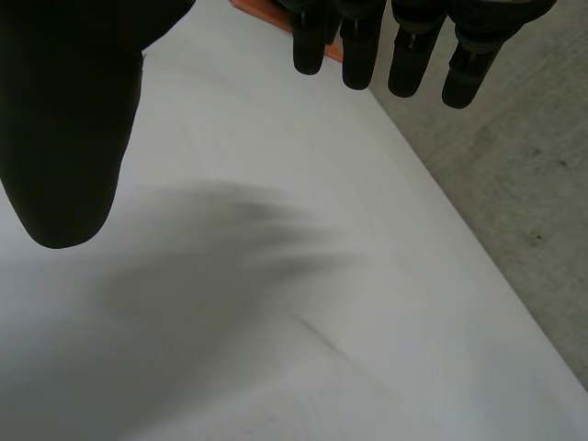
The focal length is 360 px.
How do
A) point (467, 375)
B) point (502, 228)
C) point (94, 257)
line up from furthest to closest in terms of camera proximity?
point (502, 228)
point (467, 375)
point (94, 257)

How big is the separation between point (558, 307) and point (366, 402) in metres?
0.499

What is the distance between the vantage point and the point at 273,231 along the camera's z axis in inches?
9.71

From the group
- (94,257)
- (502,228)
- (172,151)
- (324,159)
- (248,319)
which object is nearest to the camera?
(94,257)

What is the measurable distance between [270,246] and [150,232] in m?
0.079

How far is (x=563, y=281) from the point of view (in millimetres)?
543

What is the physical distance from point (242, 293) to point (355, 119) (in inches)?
16.13

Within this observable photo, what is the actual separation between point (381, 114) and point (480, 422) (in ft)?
1.840

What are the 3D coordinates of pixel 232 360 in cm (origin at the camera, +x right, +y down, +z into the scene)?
(-2.7, 6.7, 16.9)

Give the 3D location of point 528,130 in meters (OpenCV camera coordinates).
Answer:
(0.384, -0.142, 0.579)

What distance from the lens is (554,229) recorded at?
1.813ft

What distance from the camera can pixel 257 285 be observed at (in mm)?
208

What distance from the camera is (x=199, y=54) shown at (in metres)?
0.333

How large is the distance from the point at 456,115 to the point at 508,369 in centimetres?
45.2

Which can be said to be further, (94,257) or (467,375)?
(467,375)

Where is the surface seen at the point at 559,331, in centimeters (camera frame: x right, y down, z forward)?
(40.7, 17.3, 54.4)

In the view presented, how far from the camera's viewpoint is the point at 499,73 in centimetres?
61.0

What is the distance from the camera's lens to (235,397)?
6.25 inches

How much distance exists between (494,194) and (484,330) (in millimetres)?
307

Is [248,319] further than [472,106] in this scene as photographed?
No

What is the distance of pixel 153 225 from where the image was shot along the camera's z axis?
0.186 meters

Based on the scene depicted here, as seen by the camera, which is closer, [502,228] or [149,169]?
[149,169]

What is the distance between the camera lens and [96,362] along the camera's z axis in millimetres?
133
